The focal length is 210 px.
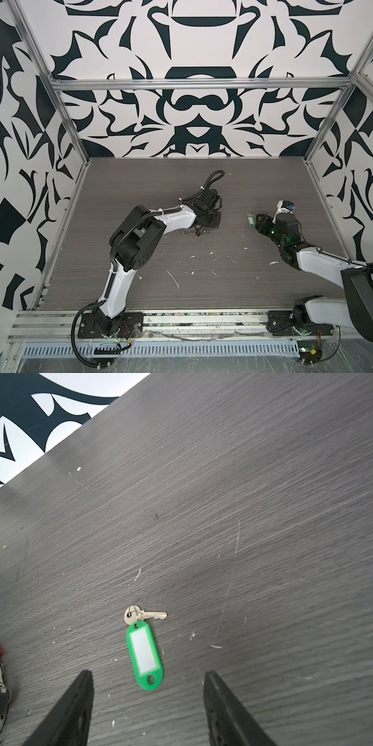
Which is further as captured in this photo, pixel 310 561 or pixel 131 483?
pixel 131 483

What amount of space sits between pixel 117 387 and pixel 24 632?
1.295 feet

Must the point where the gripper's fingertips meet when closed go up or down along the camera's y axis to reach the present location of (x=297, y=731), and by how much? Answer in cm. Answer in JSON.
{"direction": "down", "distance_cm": 3.5}

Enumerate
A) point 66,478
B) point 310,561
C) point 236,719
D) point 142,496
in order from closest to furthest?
1. point 236,719
2. point 310,561
3. point 142,496
4. point 66,478

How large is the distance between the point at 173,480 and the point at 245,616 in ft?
0.48

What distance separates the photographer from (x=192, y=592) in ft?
0.56

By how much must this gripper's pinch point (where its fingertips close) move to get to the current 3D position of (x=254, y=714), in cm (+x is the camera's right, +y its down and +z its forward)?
(5.5, 3.3, 3.7)

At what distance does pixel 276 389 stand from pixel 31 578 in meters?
0.34

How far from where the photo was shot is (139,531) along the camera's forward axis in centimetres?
21.2

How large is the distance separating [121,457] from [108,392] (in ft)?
0.57

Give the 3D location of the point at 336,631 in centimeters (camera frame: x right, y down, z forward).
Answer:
(8.4, 3.8, 13.6)

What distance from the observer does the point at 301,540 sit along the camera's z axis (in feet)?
0.53

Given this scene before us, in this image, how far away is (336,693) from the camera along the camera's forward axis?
0.13 m

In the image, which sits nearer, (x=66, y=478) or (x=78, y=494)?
(x=78, y=494)

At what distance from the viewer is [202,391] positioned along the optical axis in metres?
0.27

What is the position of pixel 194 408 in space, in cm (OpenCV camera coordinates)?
(0.8, -17.3, 26.3)

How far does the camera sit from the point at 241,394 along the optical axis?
244 millimetres

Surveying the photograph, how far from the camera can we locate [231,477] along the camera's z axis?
202 mm

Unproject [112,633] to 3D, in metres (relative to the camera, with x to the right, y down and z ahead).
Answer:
(-0.067, 0.061, 0.177)

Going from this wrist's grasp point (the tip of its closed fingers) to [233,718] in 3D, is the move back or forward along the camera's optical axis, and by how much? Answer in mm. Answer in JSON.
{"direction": "back", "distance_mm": 26}

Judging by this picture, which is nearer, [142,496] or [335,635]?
[335,635]

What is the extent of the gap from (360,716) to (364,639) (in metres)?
0.04

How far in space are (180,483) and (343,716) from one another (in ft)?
0.65

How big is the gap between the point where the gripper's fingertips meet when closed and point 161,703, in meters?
0.07

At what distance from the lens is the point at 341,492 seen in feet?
0.55

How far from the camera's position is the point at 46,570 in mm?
236

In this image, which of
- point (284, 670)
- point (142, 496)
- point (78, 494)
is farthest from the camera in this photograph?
point (78, 494)
